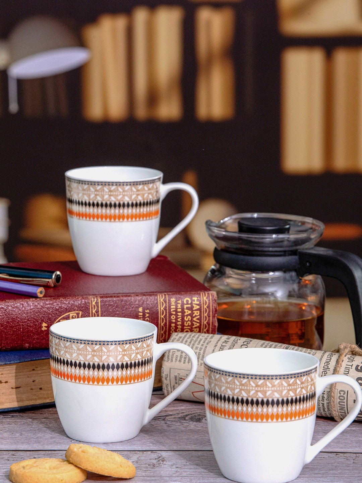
Width of the white ceramic mug at pixel column 107, row 376 please. 3.8 inches
What's the span of the mug rim at pixel column 260, row 372 along its longest direction? 3.0 inches
I need to know which is nearer the camera, the white ceramic mug at pixel column 107, row 376 or the teapot glass lid. The white ceramic mug
Please, the length of the biscuit at pixel column 100, row 461? 1.9 inches
How long is it, the teapot glass lid? 4.1 inches
